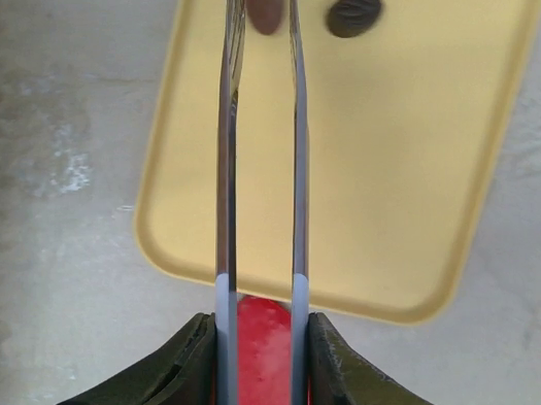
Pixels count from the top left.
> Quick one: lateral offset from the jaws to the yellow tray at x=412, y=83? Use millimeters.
right: 91 millimeters
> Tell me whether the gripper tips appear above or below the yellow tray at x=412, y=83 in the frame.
below
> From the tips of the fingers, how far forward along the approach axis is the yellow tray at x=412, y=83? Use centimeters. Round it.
approx. 20 centimeters
